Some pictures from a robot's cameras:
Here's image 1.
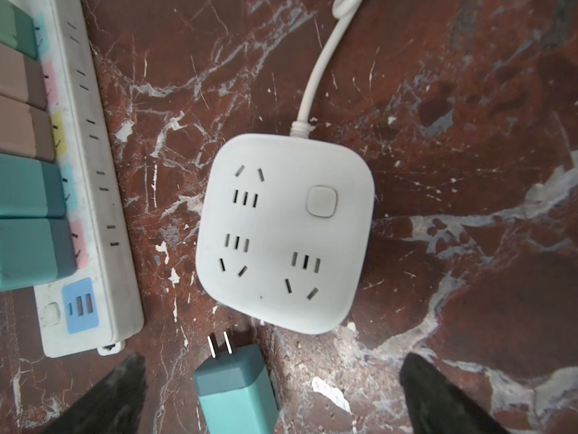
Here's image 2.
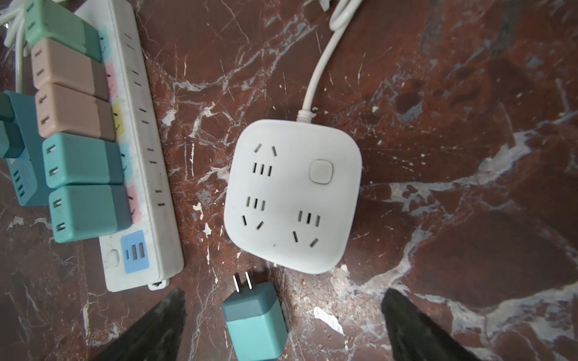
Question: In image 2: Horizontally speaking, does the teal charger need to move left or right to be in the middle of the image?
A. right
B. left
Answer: A. right

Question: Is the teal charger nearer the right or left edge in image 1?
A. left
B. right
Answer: A. left

